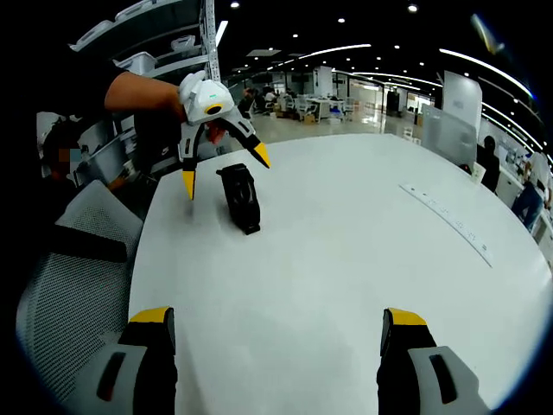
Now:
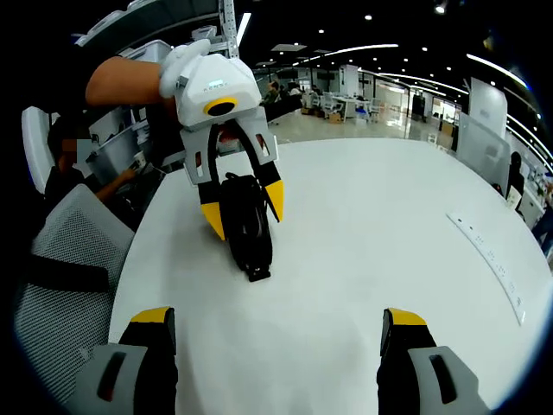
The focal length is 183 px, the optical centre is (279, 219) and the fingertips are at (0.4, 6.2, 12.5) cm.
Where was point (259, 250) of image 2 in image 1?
[252, 214]
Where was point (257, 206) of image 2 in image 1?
[248, 178]
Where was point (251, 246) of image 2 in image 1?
[245, 210]
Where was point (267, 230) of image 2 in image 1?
[256, 198]
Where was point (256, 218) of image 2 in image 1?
[247, 187]
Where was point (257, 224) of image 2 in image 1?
[248, 192]
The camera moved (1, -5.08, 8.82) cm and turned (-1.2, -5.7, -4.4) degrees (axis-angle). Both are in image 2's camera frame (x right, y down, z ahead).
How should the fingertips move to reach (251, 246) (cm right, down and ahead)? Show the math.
In image 1: (245, 210)
Lens distortion: small
Corrected for the turn = (245, 210) rotated by (1.2, 5.7, 4.4) degrees = (264, 204)
Parallax in y = 204 - 246 = -42 px
Pixels from centre = 204 - 219 = -15 px
Depth = (focal length * move down - pixels from centre * move ahead) / parallax = (183 * (-5.08) - (-15) * 8.82) / (-42) = (-929.64 - (-132.3)) / (-42) = -797.34 / (-42) = 19.0 cm
Right of the camera = (x - centre x) * depth / focal length = (251 - 279) * 19.0 / 183 = -2.9 cm
Down from the camera = (y - centre y) * depth / focal length = (246 - 219) * 19.0 / 183 = 2.8 cm
Offset = (right, down, depth) - fingertips = (-2.9, 2.8, 19.0) - (0.4, 6.2, 12.5) = (-3.3, -3.4, 6.5) cm
If I closed now, would that point be between the fingertips? no
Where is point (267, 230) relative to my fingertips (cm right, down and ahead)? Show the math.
In image 1: (256, 198)
Lens distortion: small
Corrected for the turn = (256, 198) rotated by (1.2, 5.7, 4.4) degrees = (276, 193)
Parallax in y = 193 - 230 = -37 px
Pixels from centre = 193 - 219 = -26 px
Depth = (focal length * move down - pixels from centre * move ahead) / parallax = (183 * (-5.08) - (-26) * 8.82) / (-37) = (-929.64 - (-229.32)) / (-37) = -700.32 / (-37) = 18.9 cm
Right of the camera = (x - centre x) * depth / focal length = (267 - 279) * 18.9 / 183 = -1.2 cm
Down from the camera = (y - centre y) * depth / focal length = (230 - 219) * 18.9 / 183 = 1.1 cm
Offset = (right, down, depth) - fingertips = (-1.2, 1.1, 18.9) - (0.4, 6.2, 12.5) = (-1.6, -5.1, 6.4) cm
If I closed now, would that point be between the fingertips? no
